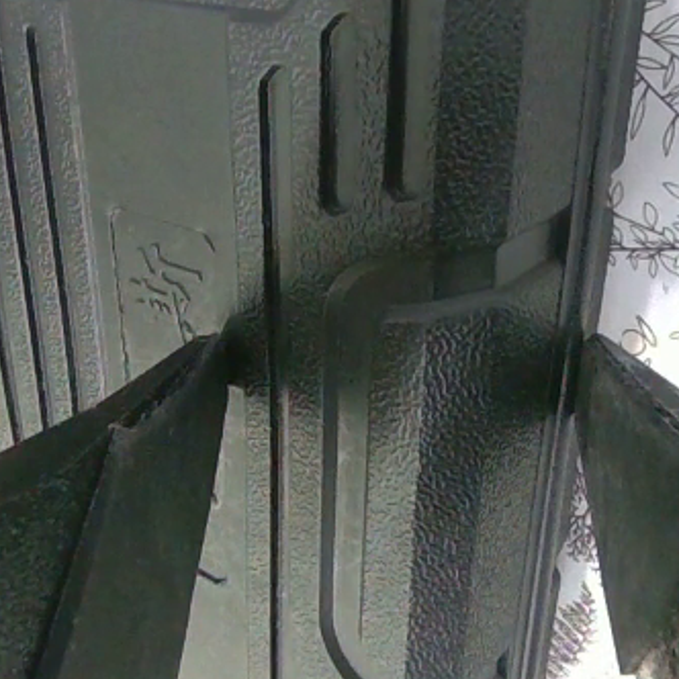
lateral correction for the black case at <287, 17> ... left
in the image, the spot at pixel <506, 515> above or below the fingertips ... below
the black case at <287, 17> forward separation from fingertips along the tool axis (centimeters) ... 1.7
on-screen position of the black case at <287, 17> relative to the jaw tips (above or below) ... above
